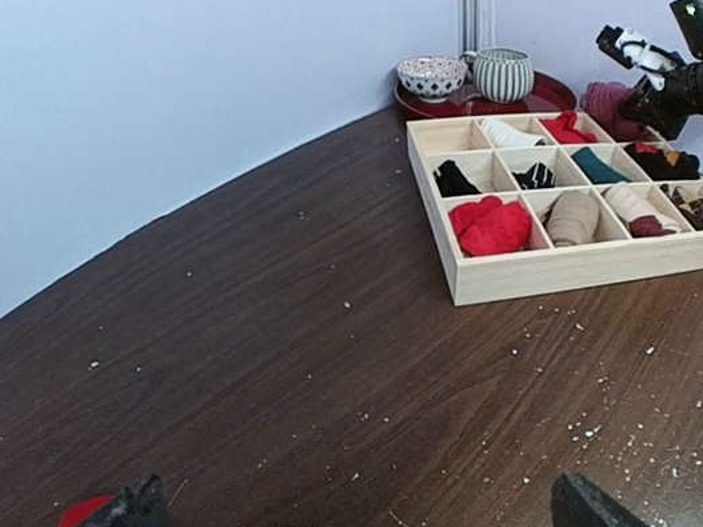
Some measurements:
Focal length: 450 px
The camera is separated from the spot at pixel (418, 420) by 310 millimeters.
The depth of the spot at pixel (16, 52) is 347 millimeters.
The estimated depth of the spot at pixel (256, 64) from the camera is 551 millimeters.
The camera sees the spot at pixel (371, 338) at a depth of 371 millimeters.
